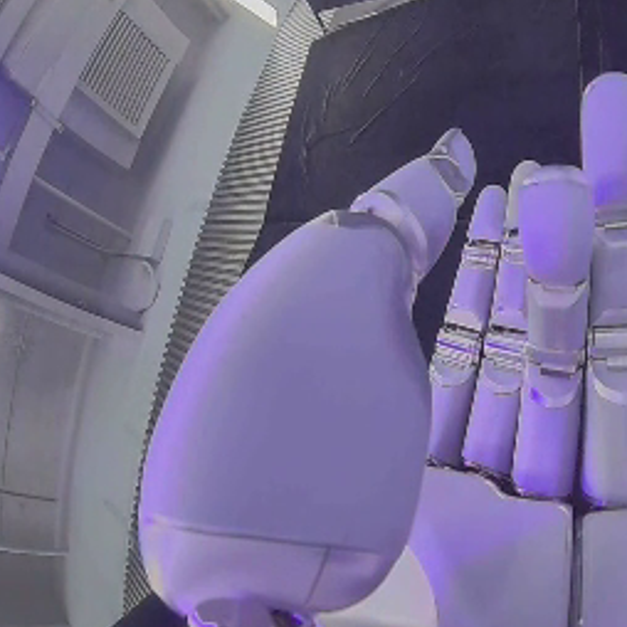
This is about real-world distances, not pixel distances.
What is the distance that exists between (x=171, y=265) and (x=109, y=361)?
50.5 centimetres

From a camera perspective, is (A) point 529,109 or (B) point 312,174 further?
(B) point 312,174

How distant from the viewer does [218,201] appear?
4.984 ft

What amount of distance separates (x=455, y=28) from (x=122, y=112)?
5.064 feet

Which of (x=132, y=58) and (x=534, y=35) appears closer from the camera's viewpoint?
(x=534, y=35)

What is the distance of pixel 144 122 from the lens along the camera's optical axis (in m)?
1.555

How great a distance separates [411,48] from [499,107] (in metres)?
0.398

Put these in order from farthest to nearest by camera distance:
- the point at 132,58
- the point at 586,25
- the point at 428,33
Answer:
the point at 132,58 → the point at 428,33 → the point at 586,25

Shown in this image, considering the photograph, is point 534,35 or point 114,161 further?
point 114,161

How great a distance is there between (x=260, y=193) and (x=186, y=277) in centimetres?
53.9

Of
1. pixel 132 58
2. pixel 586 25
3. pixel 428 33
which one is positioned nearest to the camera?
pixel 586 25

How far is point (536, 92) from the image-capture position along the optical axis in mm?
642

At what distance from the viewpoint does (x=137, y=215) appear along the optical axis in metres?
1.618

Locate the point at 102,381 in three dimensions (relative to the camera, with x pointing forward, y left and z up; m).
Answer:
(1.577, 1.078, -0.286)

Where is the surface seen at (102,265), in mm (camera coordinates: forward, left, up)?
(1559, 1071, 165)

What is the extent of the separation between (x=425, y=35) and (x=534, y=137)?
1.661 ft

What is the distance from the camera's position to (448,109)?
2.652 ft

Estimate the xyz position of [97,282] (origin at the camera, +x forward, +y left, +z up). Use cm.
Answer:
(155.6, 109.4, 9.7)

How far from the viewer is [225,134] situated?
1.705 meters

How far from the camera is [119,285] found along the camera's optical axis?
1.616 meters

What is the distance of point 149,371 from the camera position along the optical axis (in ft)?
5.366

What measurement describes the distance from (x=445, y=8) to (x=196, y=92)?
136.0 cm

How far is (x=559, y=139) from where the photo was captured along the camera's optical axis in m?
0.595
